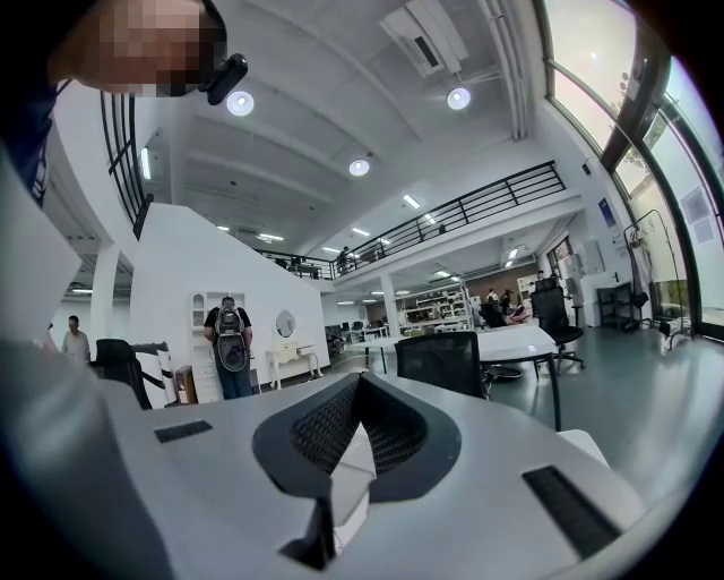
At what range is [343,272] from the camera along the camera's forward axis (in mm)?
6156

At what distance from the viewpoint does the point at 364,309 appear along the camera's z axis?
272.74 inches

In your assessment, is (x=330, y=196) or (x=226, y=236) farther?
(x=330, y=196)

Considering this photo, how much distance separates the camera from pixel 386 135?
3.654m

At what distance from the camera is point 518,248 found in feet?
12.393

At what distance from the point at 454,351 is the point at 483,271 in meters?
5.453

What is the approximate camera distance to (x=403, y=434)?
6.6 centimetres

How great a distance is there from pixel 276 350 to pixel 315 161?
5.076 metres

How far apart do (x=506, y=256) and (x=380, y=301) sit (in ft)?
14.998

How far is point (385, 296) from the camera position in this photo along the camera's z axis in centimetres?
483.5

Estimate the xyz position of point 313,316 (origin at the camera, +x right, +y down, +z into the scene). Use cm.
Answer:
(-114.9, 68.2, 397.7)

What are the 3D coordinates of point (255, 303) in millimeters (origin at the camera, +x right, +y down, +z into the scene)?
(-2068, 287, 2984)

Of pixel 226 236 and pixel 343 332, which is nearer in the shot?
pixel 226 236

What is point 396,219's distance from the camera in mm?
5239

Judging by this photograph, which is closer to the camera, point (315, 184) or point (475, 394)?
point (475, 394)

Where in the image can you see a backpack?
(231,346)

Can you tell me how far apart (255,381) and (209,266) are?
2166 mm

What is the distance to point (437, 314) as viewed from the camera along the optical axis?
4.534 metres
